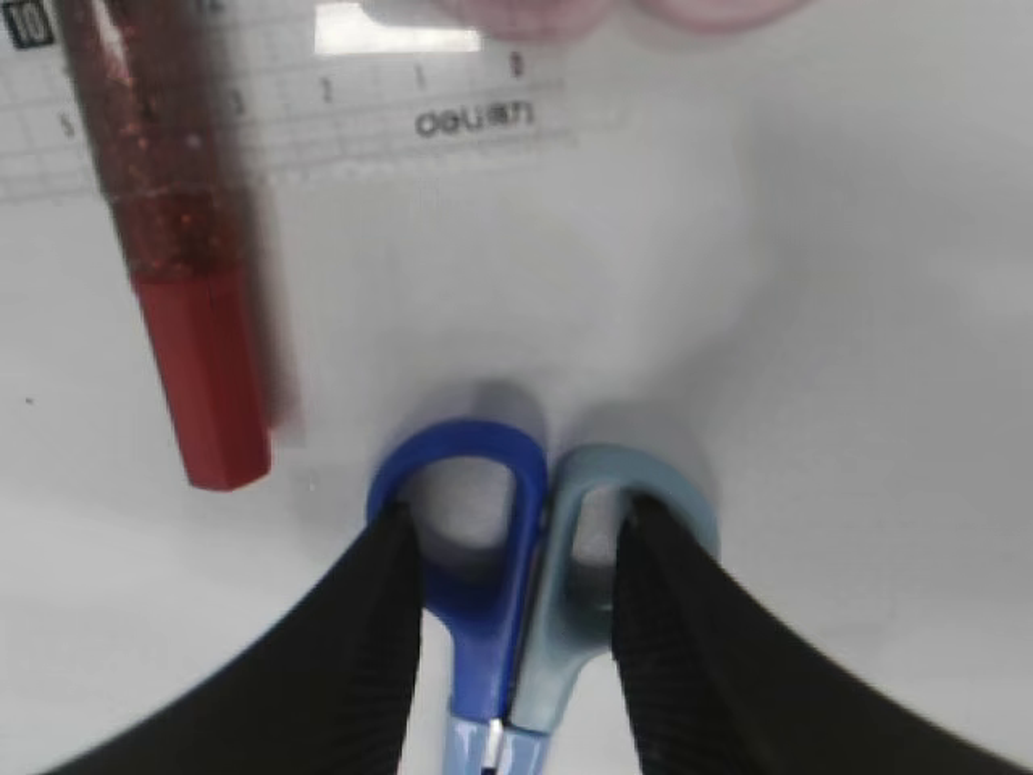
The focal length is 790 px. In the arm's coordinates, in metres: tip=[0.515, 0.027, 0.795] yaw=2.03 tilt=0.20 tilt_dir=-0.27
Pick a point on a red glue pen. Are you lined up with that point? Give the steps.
Red glue pen: pixel (134, 52)
Spot straight below the gripper: (512, 523)
Error right in the image ≈ -0.040 m
Error up in the image ≈ 0.069 m
Image right, in the arm's axes = (cos(yaw), sin(yaw)) = (cos(2.03), sin(2.03)) = (-0.443, 0.896)
Image up, in the arm's axes = (-sin(yaw), cos(yaw)) = (-0.896, -0.443)
Move = error right × image right + error up × image up = -0.040 × (-0.443, 0.896) + 0.069 × (-0.896, -0.443) = (-0.044, -0.066) m
New position = tip + move = (0.515, 0.027) + (-0.044, -0.066) = (0.471, -0.039) m
Length of the move = √((-0.044)² + (-0.066)²) = 0.079 m
Lined up (within 0.02 m)? 0.079 ≥ 0.02, so no
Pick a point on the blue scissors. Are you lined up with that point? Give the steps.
Blue scissors: pixel (525, 695)
Spot straight below the gripper: (512, 523)
Error right in the image ≈ 0.003 m
Error up in the image ≈ -0.032 m
Image right, in the arm's axes = (cos(yaw), sin(yaw)) = (cos(2.03), sin(2.03)) = (-0.443, 0.896)
Image up, in the arm's axes = (-sin(yaw), cos(yaw)) = (-0.896, -0.443)
Move = error right × image right + error up × image up = 0.003 × (-0.443, 0.896) + (-0.032) × (-0.896, -0.443) = (0.027, 0.017) m
New position = tip + move = (0.515, 0.027) + (0.027, 0.017) = (0.542, 0.044) m
Length of the move = √(0.027² + 0.017²) = 0.032 m
Lined up (within 0.02 m)? 0.032 ≥ 0.02, so no
